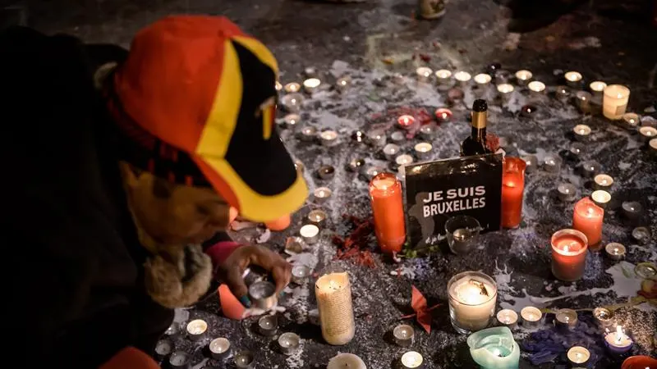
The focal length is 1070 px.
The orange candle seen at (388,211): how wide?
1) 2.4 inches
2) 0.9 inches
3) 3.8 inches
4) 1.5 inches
1
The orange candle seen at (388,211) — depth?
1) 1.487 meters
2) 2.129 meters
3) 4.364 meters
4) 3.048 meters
2
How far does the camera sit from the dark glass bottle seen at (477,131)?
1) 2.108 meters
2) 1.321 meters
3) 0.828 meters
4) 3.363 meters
1
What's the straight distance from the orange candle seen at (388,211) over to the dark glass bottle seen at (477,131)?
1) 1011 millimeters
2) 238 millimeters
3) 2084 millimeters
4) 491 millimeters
2
